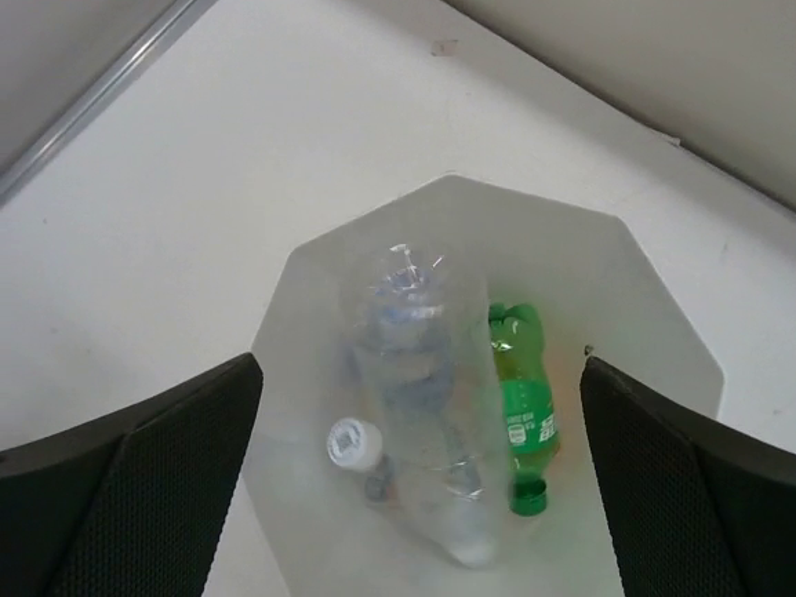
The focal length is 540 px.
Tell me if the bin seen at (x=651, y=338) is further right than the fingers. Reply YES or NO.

YES.

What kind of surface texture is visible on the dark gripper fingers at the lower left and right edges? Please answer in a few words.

Fine ribbed texture

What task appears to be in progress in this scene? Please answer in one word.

Sorting

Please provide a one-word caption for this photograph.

Bottles

